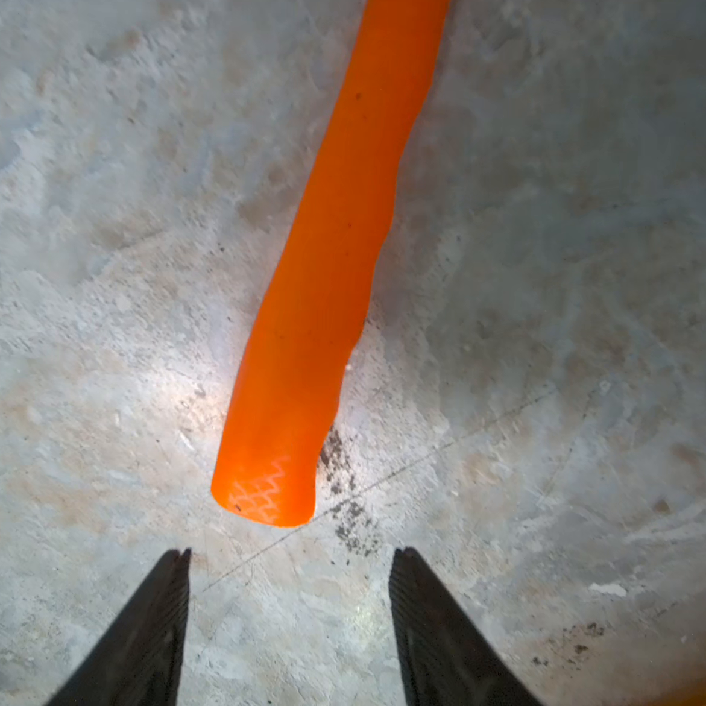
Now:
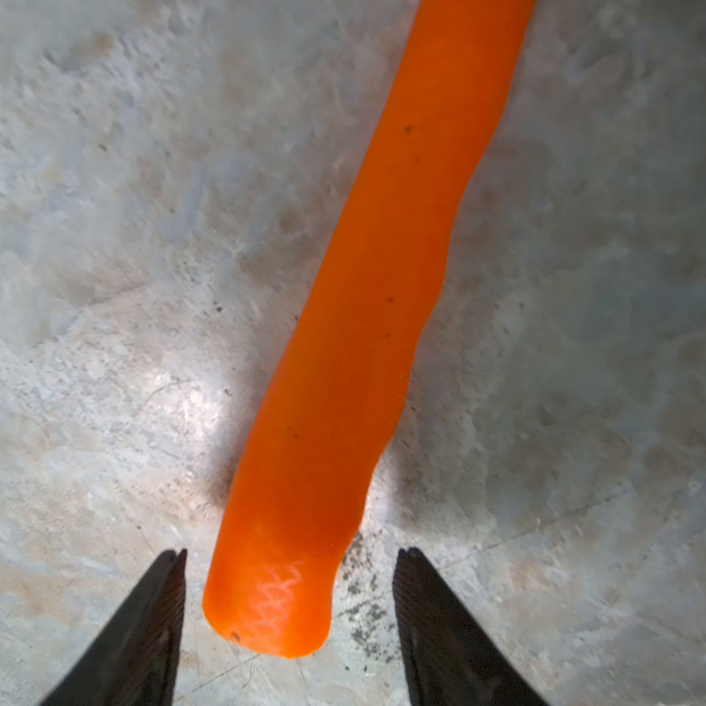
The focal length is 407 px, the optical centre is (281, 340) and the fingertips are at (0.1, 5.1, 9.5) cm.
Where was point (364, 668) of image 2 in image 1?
[347, 562]
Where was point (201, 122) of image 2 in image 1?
[206, 98]
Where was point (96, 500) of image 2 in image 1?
[122, 418]
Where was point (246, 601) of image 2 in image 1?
[245, 479]
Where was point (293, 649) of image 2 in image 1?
[284, 520]
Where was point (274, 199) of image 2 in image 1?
[264, 158]
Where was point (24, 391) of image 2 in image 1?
[65, 324]
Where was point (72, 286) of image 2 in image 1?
[105, 234]
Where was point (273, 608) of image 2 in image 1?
[267, 483]
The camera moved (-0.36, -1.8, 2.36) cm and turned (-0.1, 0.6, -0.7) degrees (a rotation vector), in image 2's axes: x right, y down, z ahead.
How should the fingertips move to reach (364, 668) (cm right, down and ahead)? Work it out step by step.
Match in image 1: (347, 562)
Lens distortion: small
Corrected for the turn = (347, 562) rotated by (0.1, -0.6, 0.7) degrees = (340, 561)
Parallax in y = 561 - 668 = -107 px
Pixels from centre = 561 - 340 = 221 px
Depth = (focal length * move down - pixels from centre * move ahead) / parallax = (407 * (-1.8) - 221 * 2.36) / (-107) = (-732.6 - 521.56) / (-107) = -1254.16 / (-107) = 11.7 cm
Right of the camera ~ 2.4 cm
Down from the camera ~ 8.8 cm
Offset = (right, down, depth) - fingertips = (2.4, 8.8, 11.7) - (0.1, 5.1, 9.5) = (2.3, 3.7, 2.2) cm
Between the fingers? no
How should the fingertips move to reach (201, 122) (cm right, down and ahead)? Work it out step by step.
Match in image 1: (206, 98)
Lens distortion: small, but non-square pixels can throw off triangulation
Estimated depth ~ 8.0 cm
Right of the camera ~ -1.6 cm
Down from the camera ~ -4.0 cm
Offset = (right, down, depth) - fingertips = (-1.6, -4.0, 8.0) - (0.1, 5.1, 9.5) = (-1.7, -9.1, -1.5) cm
Between the fingers? no
